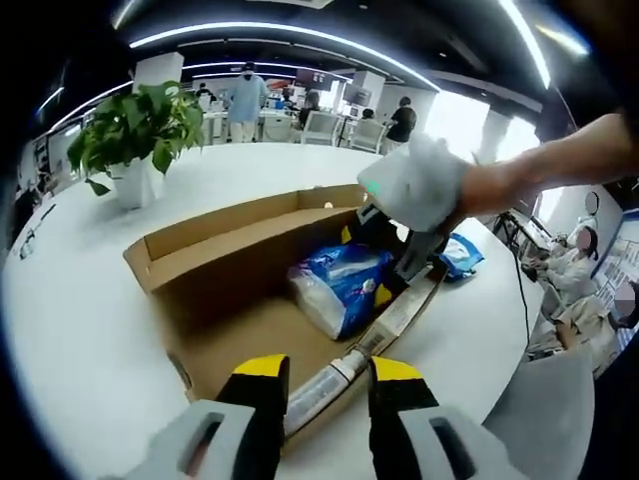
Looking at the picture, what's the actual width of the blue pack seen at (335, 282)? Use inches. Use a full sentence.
The blue pack seen at (335, 282) has a width of 4.2 in.
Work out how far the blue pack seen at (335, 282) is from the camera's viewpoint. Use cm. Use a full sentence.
In camera coordinates, the blue pack seen at (335, 282) has a depth of 23.3 cm.
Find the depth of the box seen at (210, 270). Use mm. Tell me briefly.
The depth of the box seen at (210, 270) is 168 mm.
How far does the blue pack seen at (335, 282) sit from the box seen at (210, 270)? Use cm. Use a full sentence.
The direct distance between the box seen at (210, 270) and the blue pack seen at (335, 282) works out to 13.3 cm.
